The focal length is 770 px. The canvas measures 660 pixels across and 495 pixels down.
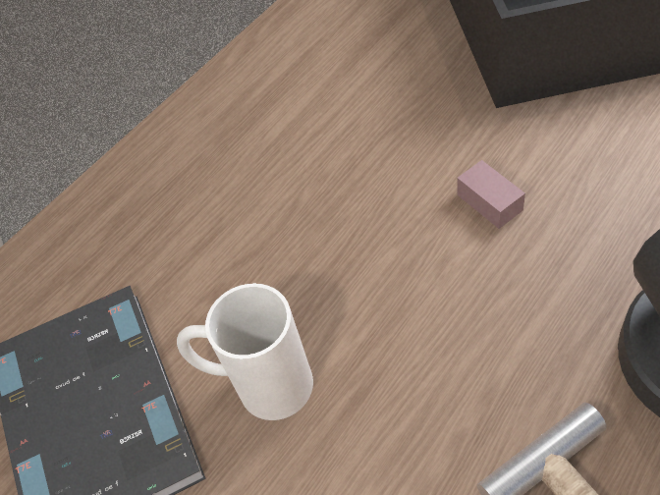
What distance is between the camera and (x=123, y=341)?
2.297ft

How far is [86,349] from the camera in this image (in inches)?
27.57

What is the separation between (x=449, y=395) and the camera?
2.128 ft

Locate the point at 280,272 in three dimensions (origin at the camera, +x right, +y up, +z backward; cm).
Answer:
(-4.8, -2.4, -74.6)

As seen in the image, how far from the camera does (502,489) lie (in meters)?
0.57

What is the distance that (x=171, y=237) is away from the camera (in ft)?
2.59

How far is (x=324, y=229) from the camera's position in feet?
2.52

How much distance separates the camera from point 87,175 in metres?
0.85

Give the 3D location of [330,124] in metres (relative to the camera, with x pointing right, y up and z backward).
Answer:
(0.001, 0.137, -0.853)

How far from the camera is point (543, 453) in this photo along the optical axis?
58.3 centimetres

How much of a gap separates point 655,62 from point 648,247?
342 millimetres

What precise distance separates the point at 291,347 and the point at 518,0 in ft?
1.87

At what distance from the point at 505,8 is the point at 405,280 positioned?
0.935 feet

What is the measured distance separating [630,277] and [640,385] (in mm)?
122

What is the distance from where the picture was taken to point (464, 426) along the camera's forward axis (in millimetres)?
631

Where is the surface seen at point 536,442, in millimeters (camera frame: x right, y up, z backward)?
(161, -152, -591)
